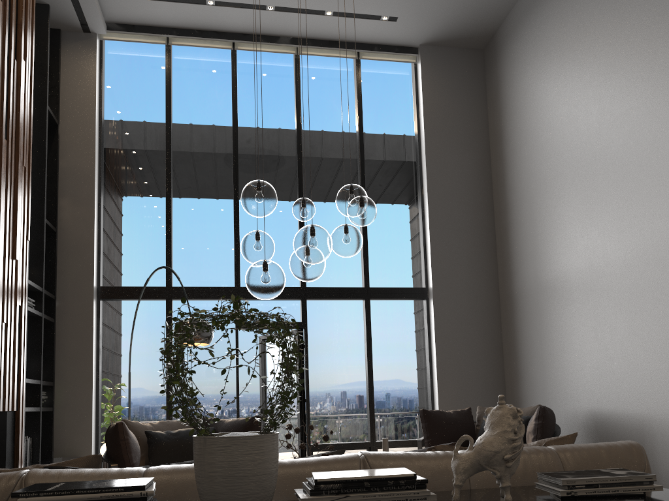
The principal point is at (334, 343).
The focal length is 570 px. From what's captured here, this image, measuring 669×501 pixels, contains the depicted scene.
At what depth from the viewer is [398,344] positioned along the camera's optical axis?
25.5 ft

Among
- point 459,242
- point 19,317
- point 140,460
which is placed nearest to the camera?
point 140,460

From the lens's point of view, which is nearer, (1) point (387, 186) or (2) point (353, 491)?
(2) point (353, 491)

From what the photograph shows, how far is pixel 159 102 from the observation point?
7.56m

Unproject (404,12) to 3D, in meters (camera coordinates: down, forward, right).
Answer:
(-4.26, 7.34, 0.90)

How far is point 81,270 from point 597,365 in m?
5.91

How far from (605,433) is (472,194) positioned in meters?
3.81

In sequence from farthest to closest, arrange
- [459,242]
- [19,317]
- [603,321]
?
1. [459,242]
2. [603,321]
3. [19,317]

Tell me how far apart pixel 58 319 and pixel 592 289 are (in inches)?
236

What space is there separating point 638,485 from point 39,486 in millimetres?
1545

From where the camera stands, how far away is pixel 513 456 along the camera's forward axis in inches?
59.5

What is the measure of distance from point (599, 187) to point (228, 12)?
5020 mm

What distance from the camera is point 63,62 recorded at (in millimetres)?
7135

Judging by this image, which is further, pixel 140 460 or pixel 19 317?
pixel 19 317

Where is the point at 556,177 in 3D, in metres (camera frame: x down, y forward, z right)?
(-1.87, 6.41, 2.49)

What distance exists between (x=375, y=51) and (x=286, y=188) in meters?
2.34

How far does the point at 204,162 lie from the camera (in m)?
7.57

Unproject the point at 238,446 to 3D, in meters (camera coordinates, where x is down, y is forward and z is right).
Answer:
(0.24, 1.35, -0.23)

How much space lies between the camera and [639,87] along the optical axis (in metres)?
5.10

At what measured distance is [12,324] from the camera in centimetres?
500

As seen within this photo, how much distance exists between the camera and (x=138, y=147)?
745 centimetres

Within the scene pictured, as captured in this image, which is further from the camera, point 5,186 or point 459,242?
point 459,242

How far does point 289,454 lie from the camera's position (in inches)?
298
